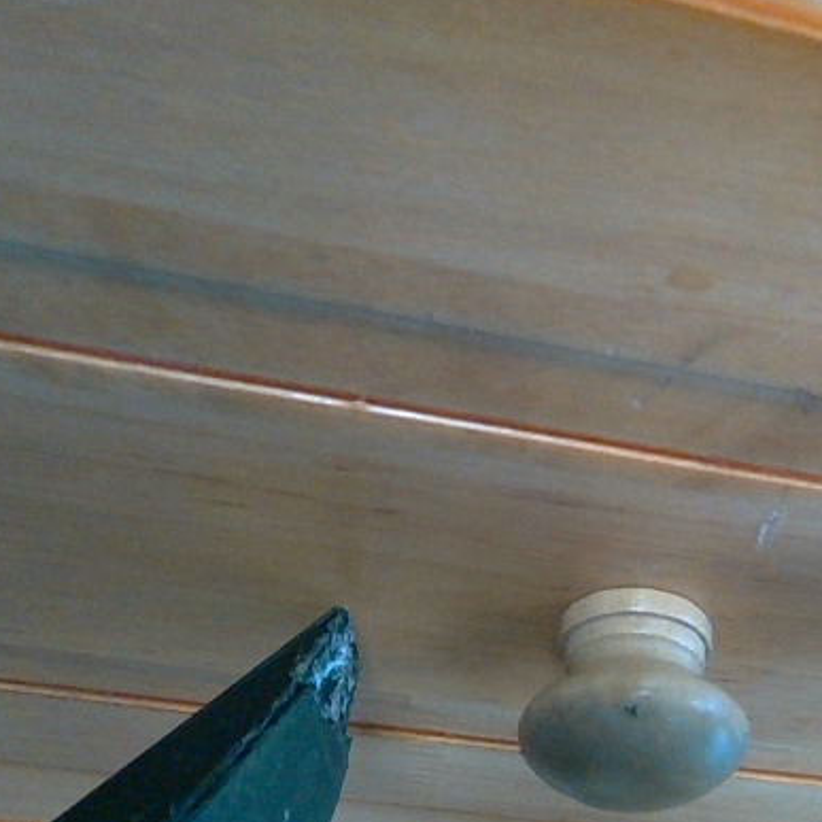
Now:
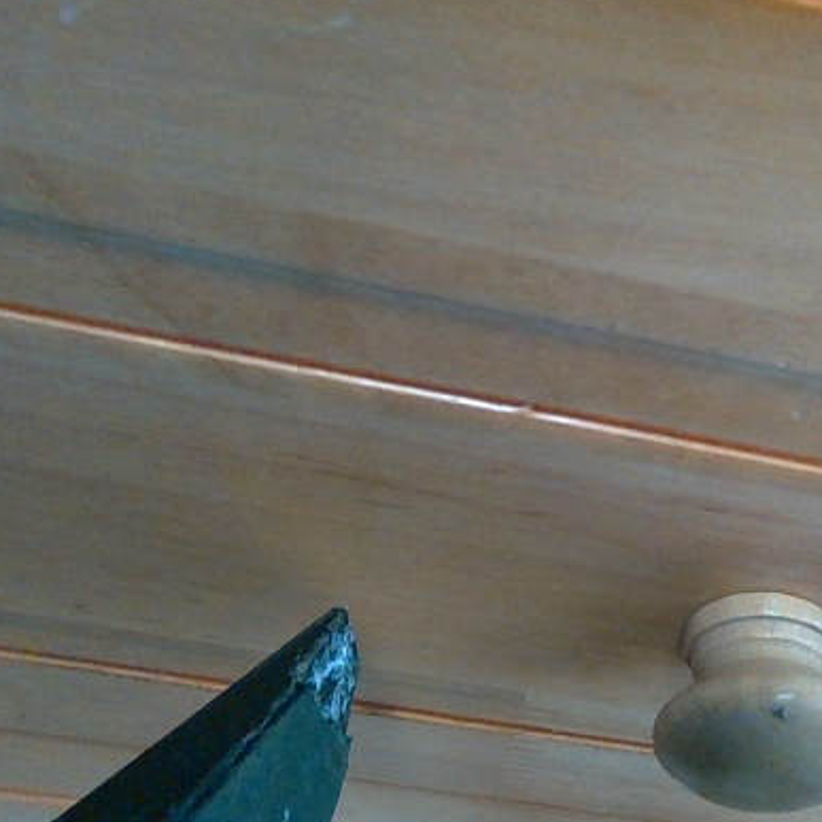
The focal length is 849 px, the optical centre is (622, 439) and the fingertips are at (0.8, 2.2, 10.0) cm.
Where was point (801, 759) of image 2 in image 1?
[659, 756]
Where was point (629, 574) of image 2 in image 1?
[494, 572]
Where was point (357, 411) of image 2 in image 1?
[185, 406]
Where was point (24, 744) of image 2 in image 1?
out of view
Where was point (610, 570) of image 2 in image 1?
[474, 568]
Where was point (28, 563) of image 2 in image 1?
out of view
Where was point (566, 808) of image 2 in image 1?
[475, 812]
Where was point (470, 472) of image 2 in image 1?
[313, 469]
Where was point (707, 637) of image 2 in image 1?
[576, 634]
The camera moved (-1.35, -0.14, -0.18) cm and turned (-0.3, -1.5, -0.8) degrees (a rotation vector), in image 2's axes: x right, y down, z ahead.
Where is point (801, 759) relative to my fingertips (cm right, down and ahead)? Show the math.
Same point in image 1: (659, 756)
Lens distortion: small
Corrected for the turn = (659, 756) rotated by (0.3, 1.5, 0.8) degrees = (677, 752)
Parallax in x = 677 - 801 = -124 px
Pixels from centre = 677 - 622 = 55 px
Depth = (focal length * move right - pixels from centre * move ahead) / parallax = (849 * (-1.35) - 55 * (-0.18)) / (-124) = (-1146.15 - (-9.9)) / (-124) = -1136.25 / (-124) = 9.2 cm
Right of the camera = (x - centre x) * depth / focal length = (801 - 622) * 9.2 / 849 = 1.9 cm
Down from the camera = (y - centre y) * depth / focal length = (759 - 439) * 9.2 / 849 = 3.5 cm
From the fingertips = (right, down, depth) - fingertips = (1.9, 3.5, 9.2) - (0.8, 2.2, 10.0) = (1.1, 1.3, -0.8) cm
Would closing now pinch that exact spot? yes
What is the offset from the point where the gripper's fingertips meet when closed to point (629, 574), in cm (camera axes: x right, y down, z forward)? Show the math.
Same point in image 1: (494, 572)
Lens distortion: small
Corrected for the turn = (494, 572) rotated by (0.3, 1.5, 0.8) degrees = (515, 565)
Parallax in x = 515 - 629 = -114 px
Pixels from centre = 515 - 622 = -107 px
Depth = (focal length * move right - pixels from centre * move ahead) / parallax = (849 * (-1.35) - (-107) * (-0.18)) / (-114) = (-1146.15 - 19.26) / (-114) = -1165.41 / (-114) = 10.2 cm
Right of the camera = (x - centre x) * depth / focal length = (629 - 622) * 10.2 / 849 = 0.1 cm
Down from the camera = (y - centre y) * depth / focal length = (574 - 439) * 10.2 / 849 = 1.6 cm
From the fingertips = (right, down, depth) - fingertips = (0.1, 1.6, 10.2) - (0.8, 2.2, 10.0) = (-0.7, -0.6, 0.2) cm
Would closing now pinch that exact spot? maybe
